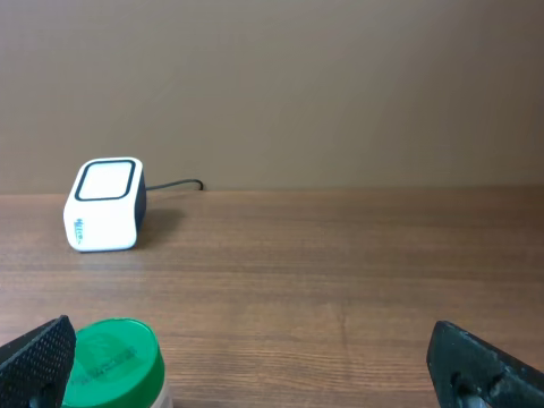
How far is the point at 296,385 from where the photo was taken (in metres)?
0.290

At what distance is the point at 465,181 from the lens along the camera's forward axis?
63.4cm

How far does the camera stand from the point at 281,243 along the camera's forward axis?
0.481m

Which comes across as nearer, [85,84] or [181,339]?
[181,339]

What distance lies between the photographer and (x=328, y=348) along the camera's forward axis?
0.324m

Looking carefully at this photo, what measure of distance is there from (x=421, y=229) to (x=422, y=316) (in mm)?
176

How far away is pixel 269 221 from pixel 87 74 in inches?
14.12

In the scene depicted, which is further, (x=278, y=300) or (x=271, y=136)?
(x=271, y=136)

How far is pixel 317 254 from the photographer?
0.456 metres

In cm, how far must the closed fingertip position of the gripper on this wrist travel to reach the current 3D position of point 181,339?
26.6

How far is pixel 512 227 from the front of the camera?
1.684 feet

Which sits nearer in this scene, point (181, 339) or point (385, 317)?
point (181, 339)

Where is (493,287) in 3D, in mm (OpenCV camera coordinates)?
(234, 88, 400)

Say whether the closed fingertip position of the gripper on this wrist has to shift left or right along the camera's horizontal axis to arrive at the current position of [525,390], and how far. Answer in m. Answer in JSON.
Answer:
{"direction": "right", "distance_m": 0.049}

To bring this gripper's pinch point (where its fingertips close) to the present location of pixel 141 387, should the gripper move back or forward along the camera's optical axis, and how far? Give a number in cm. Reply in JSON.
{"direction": "forward", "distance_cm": 10.0}

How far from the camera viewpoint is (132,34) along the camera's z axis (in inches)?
20.57

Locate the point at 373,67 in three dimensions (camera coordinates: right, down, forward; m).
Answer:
(0.148, -0.201, 0.547)

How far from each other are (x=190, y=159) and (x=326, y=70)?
0.258 meters

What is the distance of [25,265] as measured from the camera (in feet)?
1.438

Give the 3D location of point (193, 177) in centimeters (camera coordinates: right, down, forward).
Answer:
(-13.6, -4.6, 62.8)

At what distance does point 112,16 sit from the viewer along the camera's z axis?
511 mm

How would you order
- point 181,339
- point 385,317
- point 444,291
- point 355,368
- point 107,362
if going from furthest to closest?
point 444,291 → point 385,317 → point 181,339 → point 355,368 → point 107,362

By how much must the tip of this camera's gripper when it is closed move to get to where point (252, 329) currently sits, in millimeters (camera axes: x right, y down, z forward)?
(-13, 83, 250)

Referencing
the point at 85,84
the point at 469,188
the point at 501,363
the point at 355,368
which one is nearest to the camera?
the point at 501,363

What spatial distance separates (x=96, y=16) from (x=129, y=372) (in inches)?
20.02

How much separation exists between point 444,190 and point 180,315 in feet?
1.548

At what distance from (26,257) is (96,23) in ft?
1.124
